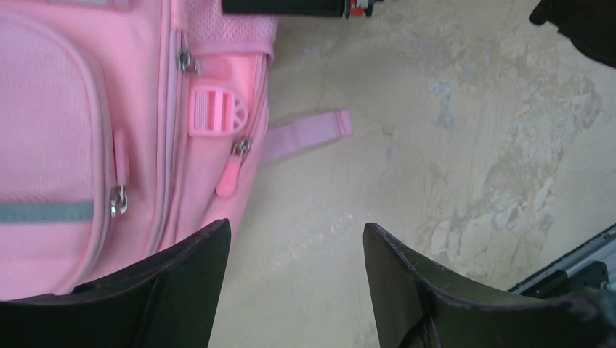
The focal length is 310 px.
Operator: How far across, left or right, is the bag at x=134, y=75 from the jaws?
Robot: 8.6 cm to the left
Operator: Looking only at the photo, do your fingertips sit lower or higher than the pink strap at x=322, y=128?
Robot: Lower
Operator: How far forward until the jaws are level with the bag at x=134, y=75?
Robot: 6.7 cm
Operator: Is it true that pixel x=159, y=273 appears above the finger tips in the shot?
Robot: No
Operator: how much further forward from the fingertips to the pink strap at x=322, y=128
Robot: 16.2 cm
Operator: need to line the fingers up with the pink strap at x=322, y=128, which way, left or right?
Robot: Right
